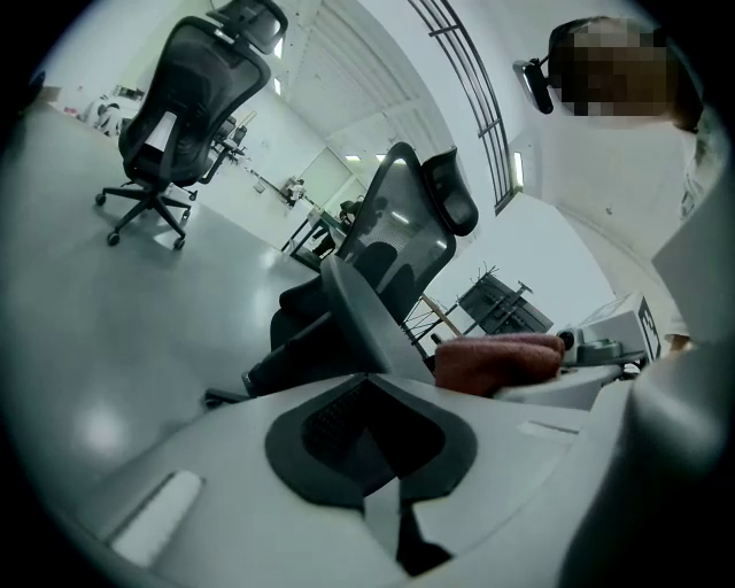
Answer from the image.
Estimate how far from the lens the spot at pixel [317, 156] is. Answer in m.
4.96
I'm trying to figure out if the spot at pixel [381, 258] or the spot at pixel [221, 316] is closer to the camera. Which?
spot at pixel [381, 258]
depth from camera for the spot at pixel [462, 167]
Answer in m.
1.82
